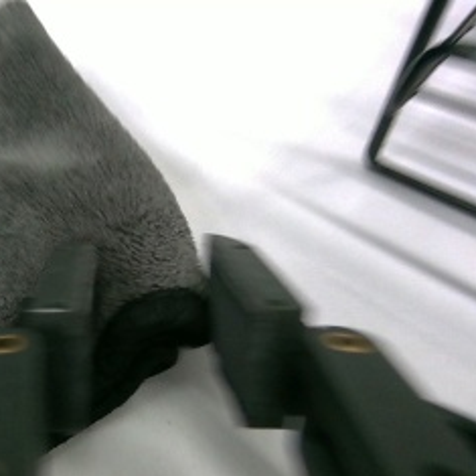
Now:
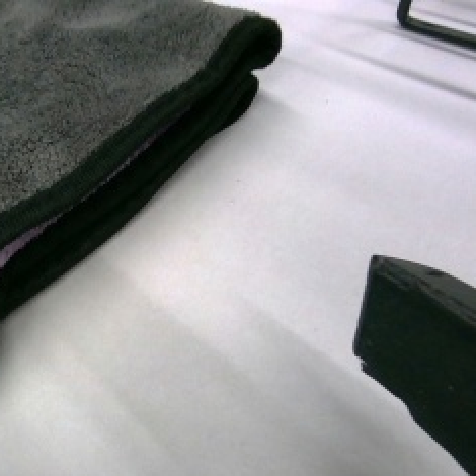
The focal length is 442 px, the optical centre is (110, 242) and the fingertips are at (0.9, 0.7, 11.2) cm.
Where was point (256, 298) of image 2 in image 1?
out of view
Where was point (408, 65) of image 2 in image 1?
[383, 232]
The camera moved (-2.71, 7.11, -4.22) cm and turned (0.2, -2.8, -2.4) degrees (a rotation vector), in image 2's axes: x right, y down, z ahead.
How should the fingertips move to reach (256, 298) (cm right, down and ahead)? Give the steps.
In image 1: out of view, so can't triangulate
Depth: about 13.3 cm
Right of the camera = (x - centre x) * depth / focal length = (256 - 110) * 13.3 / 442 = 4.4 cm
Down from the camera = (y - centre y) * depth / focal length = (298 - 242) * 13.3 / 442 = 1.7 cm
Offset = (right, down, depth) - fingertips = (4.4, 1.7, 13.3) - (0.9, 0.7, 11.2) = (3.5, 1.0, 2.1) cm
Between the fingers? no
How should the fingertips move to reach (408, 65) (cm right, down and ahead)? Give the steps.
In image 1: (383, 232)
Lens distortion: small
With the camera's turn undone = (383, 232) rotated by (-0.2, 2.8, 2.4) degrees = (414, 246)
Shift in y = 246 - 65 = 181 px
Pixels from centre = 246 - 242 = 4 px
Depth = (focal length * move down - pixels from centre * move ahead) / shift = (442 * 7.11 - 4 * (-4.22)) / 181 = (3142.62 - (-16.88)) / 181 = 3159.5 / 181 = 17.5 cm
Right of the camera = (x - centre x) * depth / focal length = (408 - 110) * 17.5 / 442 = 11.8 cm
Down from the camera = (y - centre y) * depth / focal length = (65 - 242) * 17.5 / 442 = -7.0 cm
Offset = (right, down, depth) - fingertips = (11.8, -7.0, 17.5) - (0.9, 0.7, 11.2) = (10.9, -7.7, 6.3) cm
Between the fingers? no
